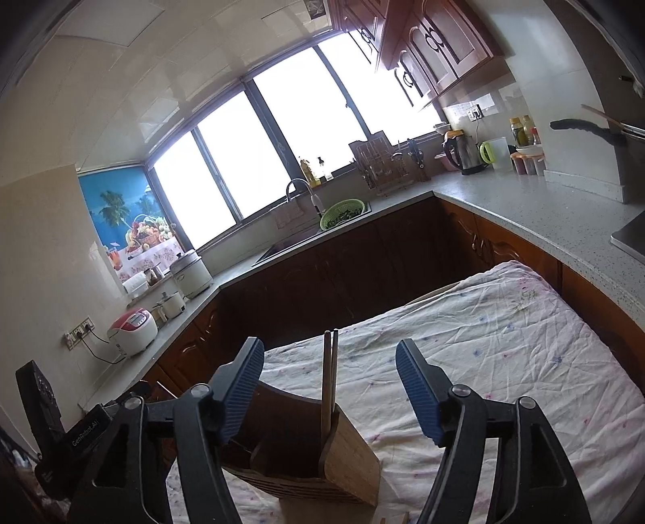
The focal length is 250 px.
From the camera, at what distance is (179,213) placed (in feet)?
7.116

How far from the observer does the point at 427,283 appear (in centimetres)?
134.6

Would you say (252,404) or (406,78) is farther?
(406,78)

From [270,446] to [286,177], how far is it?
6.692 ft

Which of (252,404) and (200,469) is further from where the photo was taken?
(252,404)

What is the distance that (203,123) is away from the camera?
5.873 ft

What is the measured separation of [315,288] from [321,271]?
4.47 inches

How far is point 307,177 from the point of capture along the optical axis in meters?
1.722

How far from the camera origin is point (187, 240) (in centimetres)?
223.1

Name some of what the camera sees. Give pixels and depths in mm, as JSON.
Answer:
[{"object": "cloth", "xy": [503, 334], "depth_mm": 307}, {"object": "wooden utensil holder", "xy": [346, 463], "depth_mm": 170}, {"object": "grey counter", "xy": [524, 217], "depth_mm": 461}]

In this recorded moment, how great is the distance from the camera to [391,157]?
1.441 metres

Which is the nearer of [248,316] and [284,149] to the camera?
[248,316]

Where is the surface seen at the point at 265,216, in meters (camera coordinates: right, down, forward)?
(-0.497, -0.481, 1.898)

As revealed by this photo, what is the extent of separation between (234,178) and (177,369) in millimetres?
1670

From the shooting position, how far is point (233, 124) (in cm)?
178.8

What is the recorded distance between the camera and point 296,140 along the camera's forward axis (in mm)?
1807

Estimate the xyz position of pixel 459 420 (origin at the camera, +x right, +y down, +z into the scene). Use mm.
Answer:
(41, 45, 60)

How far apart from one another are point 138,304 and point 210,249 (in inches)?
34.94
